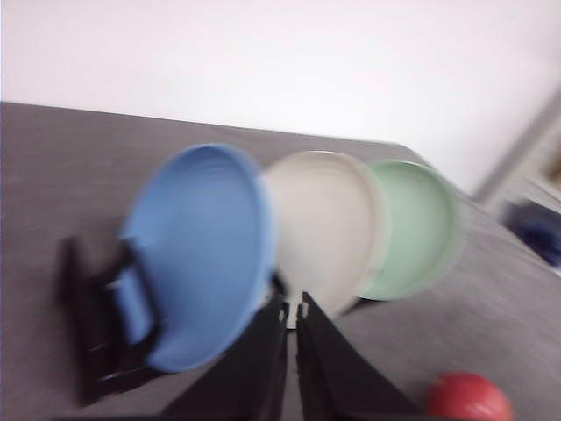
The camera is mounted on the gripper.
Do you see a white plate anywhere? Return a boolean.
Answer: true
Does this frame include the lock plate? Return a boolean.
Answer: false
